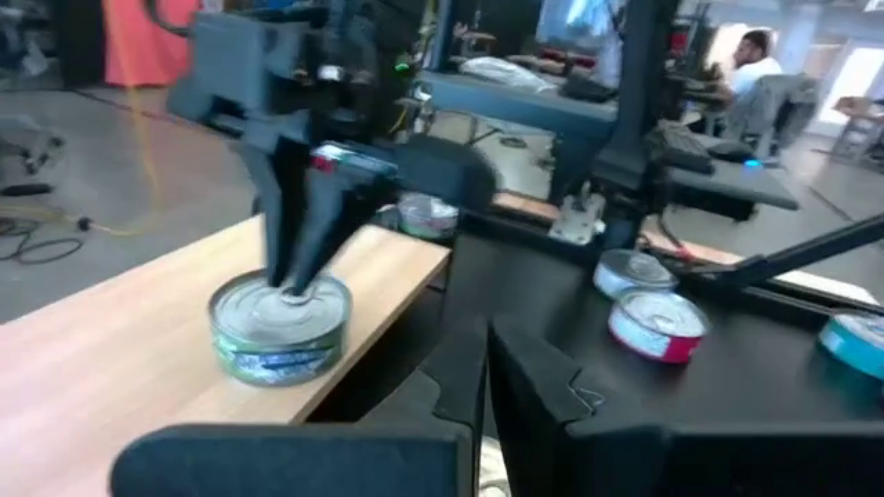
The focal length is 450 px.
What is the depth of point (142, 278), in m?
0.352
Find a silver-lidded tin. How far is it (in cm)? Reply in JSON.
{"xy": [278, 332], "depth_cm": 27.3}
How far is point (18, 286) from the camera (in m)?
1.648
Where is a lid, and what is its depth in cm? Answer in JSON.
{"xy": [660, 311], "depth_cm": 44.1}
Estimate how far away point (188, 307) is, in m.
0.326
